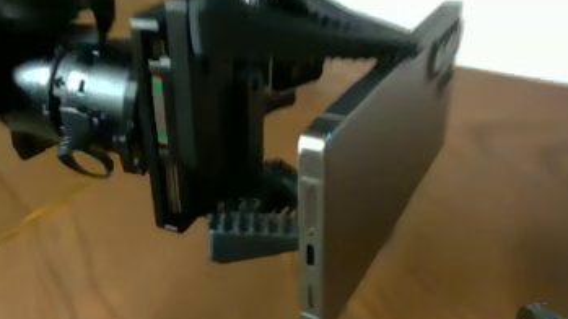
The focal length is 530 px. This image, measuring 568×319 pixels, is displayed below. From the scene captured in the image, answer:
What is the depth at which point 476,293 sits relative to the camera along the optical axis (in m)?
0.440

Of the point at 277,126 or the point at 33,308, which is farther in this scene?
the point at 277,126

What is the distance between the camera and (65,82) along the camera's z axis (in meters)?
0.232

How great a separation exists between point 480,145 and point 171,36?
0.470 metres

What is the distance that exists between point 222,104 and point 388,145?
6.8 centimetres

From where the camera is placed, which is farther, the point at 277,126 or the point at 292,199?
the point at 277,126

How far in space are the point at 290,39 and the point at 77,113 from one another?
0.107 meters

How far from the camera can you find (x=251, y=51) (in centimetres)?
18.9

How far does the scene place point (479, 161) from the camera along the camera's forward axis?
0.568m

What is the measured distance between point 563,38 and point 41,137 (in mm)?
538

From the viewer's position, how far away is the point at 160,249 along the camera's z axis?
2.200 ft

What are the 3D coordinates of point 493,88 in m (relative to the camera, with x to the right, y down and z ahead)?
(0.248, -0.084, 0.666)

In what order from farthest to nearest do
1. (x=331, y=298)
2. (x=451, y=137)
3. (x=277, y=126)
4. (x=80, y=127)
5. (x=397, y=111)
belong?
(x=277, y=126), (x=451, y=137), (x=80, y=127), (x=397, y=111), (x=331, y=298)

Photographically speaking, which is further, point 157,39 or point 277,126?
point 277,126

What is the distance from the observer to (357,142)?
0.166m

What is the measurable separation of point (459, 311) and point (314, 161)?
0.337 m

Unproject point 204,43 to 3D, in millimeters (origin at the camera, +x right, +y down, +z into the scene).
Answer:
(-29, -41, 188)

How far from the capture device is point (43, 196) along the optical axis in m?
0.903

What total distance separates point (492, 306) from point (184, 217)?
0.293 meters

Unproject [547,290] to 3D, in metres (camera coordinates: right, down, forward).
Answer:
(0.198, 0.100, 0.419)

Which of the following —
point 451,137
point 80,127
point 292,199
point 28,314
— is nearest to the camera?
point 80,127

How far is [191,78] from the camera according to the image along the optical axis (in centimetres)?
19.6

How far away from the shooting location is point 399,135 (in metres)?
0.203
